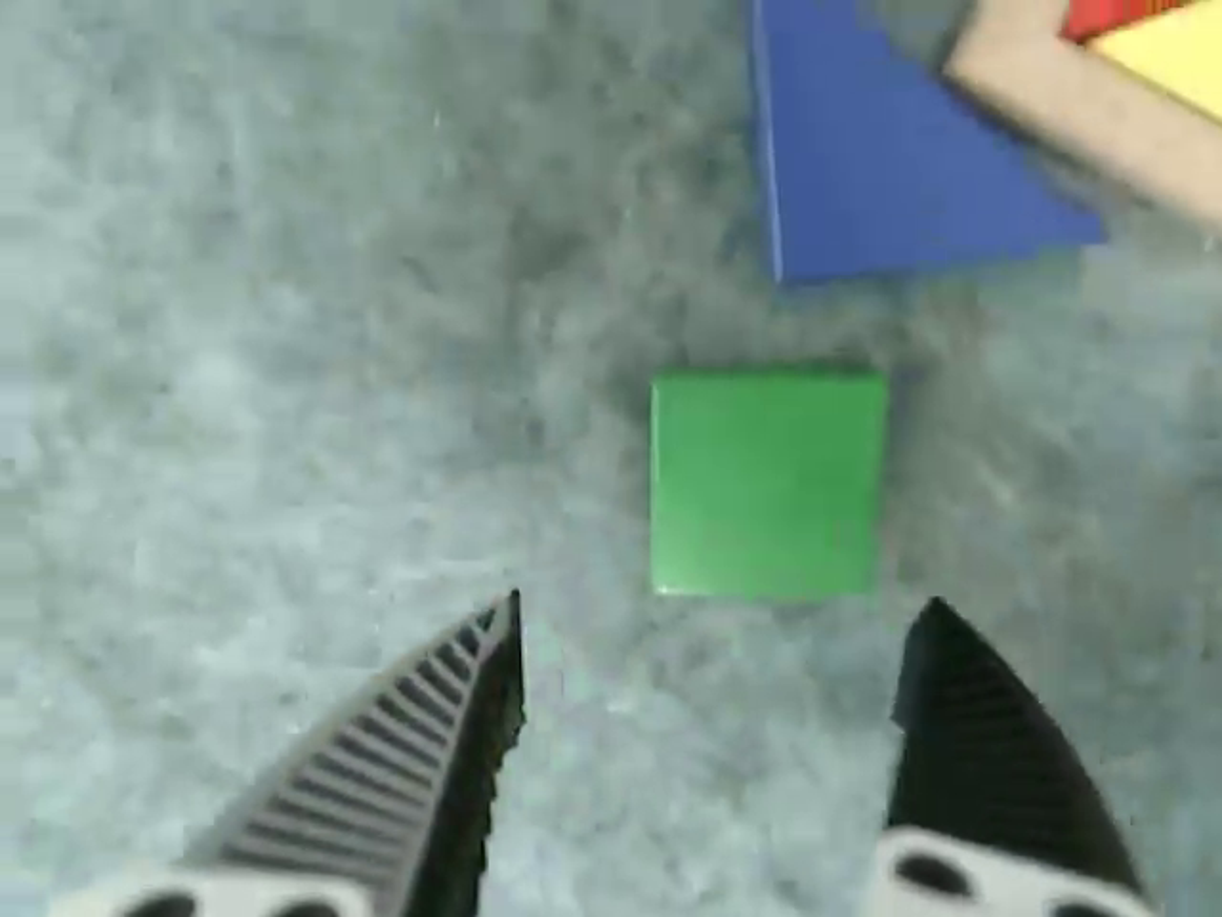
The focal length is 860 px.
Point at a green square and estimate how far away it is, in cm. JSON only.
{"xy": [766, 469], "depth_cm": 11.8}
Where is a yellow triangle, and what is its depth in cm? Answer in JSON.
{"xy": [1173, 48], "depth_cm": 10.0}
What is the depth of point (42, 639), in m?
0.140
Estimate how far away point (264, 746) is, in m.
0.149
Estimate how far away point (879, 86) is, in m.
0.102
